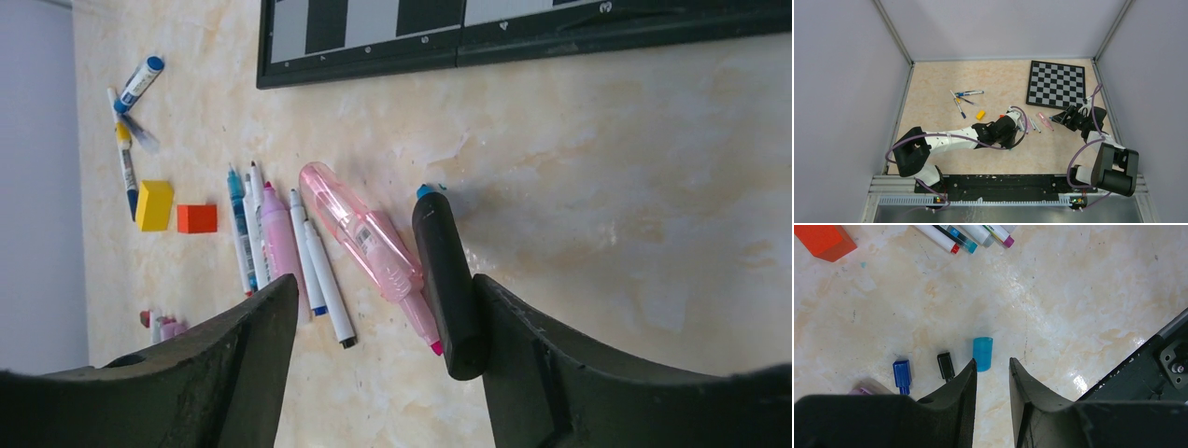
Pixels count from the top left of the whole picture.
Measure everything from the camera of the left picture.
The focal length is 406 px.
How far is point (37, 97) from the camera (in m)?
0.72
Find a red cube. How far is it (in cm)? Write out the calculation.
Location: (196, 219)
Edges: (177, 219), (217, 219)
Apparent size = 217 − 177 = 40 px
Real size ≈ 3.3 cm
Depth = focal length × real size ÷ apparent size = 406 × 3.3 ÷ 40 = 33.5 cm
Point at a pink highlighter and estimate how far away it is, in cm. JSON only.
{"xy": [369, 238], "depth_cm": 20.8}
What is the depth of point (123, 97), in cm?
49.4
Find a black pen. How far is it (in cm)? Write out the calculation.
Location: (446, 280)
Edges: (425, 291), (472, 280)
Apparent size = √((472 − 425)² + (291 − 280)²) = 48 px
Real size ≈ 1.7 cm
Depth = focal length × real size ÷ apparent size = 406 × 1.7 ÷ 48 = 14.4 cm
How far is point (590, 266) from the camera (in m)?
0.15
